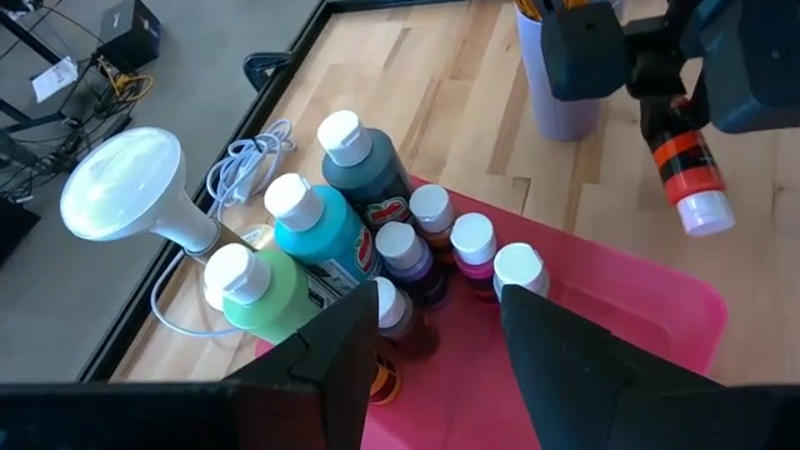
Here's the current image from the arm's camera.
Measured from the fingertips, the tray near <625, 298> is 23.2 cm away.
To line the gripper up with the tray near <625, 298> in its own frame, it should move 14.7 cm right and 8.9 cm down.
